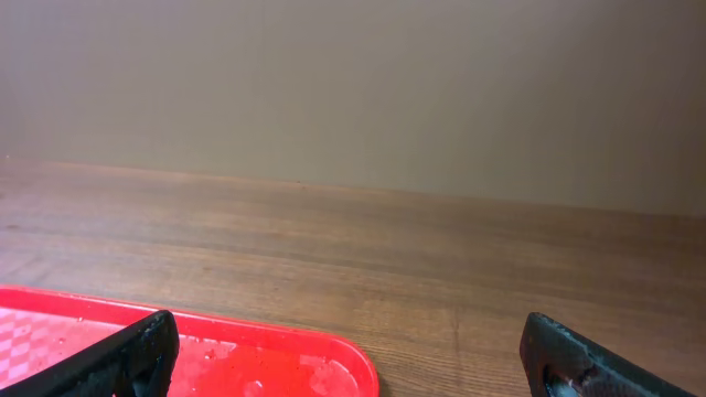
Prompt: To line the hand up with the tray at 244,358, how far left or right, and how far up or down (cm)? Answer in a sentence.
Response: Move 8.9 cm left and 17.6 cm down.

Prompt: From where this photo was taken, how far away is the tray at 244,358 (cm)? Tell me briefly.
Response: Somewhere near 29.8 cm.

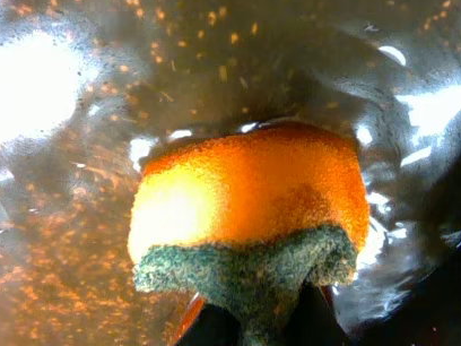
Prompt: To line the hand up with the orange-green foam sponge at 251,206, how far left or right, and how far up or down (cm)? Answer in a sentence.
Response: Move 0.2 cm left and 3.0 cm up.

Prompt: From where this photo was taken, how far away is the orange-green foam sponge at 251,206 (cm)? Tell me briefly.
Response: Somewhere near 7.1 cm.

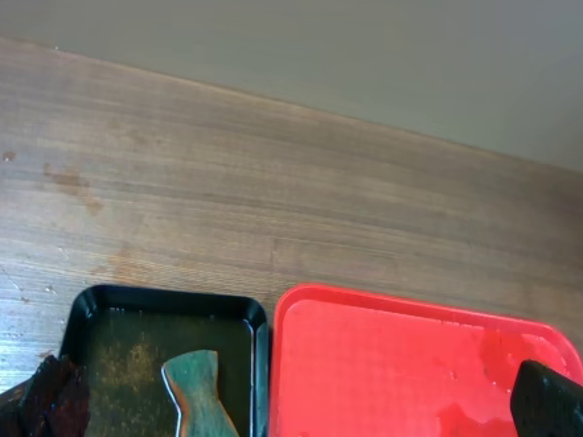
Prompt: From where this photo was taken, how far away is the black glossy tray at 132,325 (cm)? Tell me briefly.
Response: Somewhere near 43.5 cm.

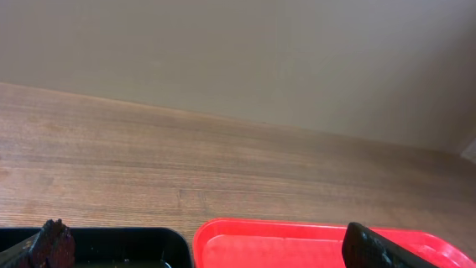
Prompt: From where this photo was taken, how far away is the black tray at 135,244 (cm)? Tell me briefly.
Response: Somewhere near 26.3 cm.

